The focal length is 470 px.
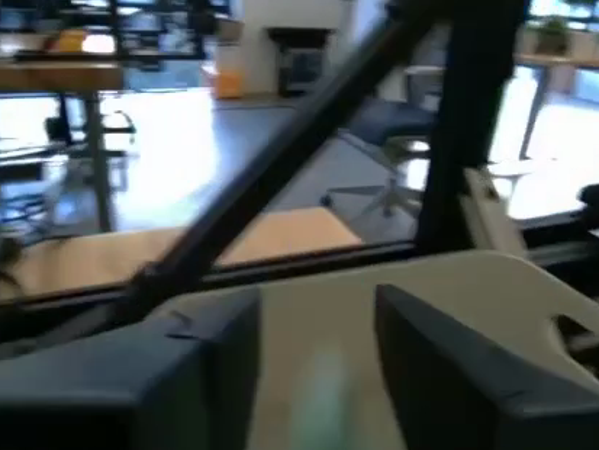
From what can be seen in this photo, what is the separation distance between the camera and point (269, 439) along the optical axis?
8.59 inches

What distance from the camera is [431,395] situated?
0.251ft

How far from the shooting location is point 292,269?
328 mm

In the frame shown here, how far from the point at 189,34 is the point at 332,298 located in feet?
4.71

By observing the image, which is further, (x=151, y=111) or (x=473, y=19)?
(x=151, y=111)

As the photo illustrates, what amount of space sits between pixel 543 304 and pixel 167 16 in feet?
7.08

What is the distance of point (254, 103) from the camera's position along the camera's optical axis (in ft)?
14.14

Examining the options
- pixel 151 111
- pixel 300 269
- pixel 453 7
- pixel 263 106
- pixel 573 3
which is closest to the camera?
pixel 453 7

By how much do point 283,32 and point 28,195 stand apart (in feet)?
9.13

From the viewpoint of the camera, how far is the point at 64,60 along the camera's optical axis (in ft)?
4.42

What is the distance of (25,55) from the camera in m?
1.32

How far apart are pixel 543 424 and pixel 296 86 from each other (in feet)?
14.94

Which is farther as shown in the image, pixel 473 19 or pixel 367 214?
pixel 367 214

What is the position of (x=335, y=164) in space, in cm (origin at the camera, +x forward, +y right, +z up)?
(299.0, 22.3, 37.9)

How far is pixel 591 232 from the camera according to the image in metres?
0.43

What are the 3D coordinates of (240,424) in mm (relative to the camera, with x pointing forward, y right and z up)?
(81, -11, -35)

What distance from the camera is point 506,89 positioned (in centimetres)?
28.7

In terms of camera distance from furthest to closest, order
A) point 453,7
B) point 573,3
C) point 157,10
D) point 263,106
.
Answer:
point 263,106 > point 573,3 > point 157,10 > point 453,7

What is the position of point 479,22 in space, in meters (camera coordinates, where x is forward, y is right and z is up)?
(0.265, 0.099, 0.112)

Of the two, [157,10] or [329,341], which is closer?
[329,341]

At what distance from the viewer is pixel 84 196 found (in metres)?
2.24

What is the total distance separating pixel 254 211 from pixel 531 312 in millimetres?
152

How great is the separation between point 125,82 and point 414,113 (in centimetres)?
129.9
